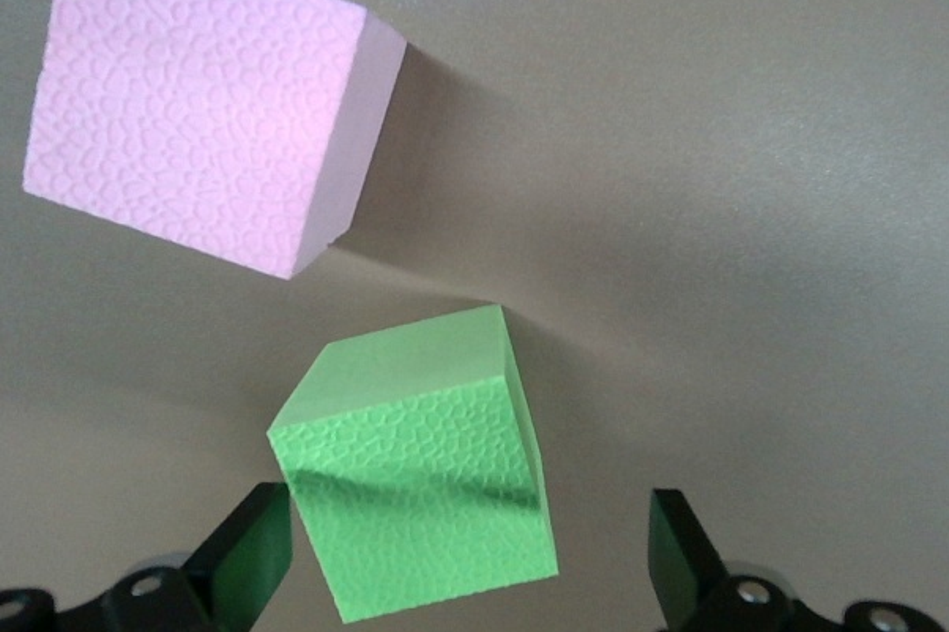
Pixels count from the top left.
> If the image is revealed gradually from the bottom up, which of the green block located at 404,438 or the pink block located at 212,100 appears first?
the green block
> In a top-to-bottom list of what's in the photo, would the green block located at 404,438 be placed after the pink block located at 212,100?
yes
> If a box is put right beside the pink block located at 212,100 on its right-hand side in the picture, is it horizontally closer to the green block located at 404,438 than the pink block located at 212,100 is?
yes
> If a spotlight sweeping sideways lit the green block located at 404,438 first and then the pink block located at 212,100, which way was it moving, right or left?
left
